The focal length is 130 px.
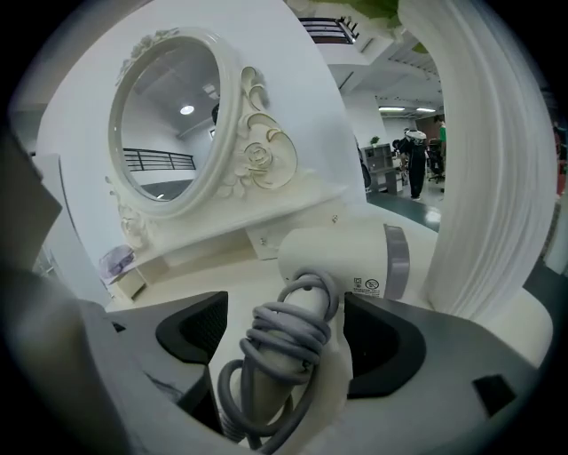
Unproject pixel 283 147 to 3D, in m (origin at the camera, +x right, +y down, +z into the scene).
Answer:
(-0.002, -0.167, 0.264)

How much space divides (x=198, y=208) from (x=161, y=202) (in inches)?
5.54

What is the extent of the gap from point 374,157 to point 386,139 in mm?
585

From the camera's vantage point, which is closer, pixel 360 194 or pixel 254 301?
pixel 254 301

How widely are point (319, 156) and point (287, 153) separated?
0.076 metres

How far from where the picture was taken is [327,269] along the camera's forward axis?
0.275 feet

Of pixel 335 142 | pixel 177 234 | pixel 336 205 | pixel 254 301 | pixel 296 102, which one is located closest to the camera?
pixel 254 301

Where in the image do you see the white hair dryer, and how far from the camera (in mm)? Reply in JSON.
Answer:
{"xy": [337, 258], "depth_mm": 81}

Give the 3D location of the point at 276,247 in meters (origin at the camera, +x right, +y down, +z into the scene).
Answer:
(-0.014, 0.036, 0.223)

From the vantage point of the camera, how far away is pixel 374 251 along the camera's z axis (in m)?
0.074

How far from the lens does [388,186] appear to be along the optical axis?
257.4cm

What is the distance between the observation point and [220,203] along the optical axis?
31.1 centimetres

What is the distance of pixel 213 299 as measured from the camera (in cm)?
6.7

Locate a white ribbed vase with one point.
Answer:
[484,160]

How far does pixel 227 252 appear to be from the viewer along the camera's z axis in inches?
13.01

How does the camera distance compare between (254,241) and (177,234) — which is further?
(177,234)

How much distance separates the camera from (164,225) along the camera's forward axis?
320 mm

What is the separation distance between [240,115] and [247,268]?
12.80 inches

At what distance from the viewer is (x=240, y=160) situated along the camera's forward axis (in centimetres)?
27.5
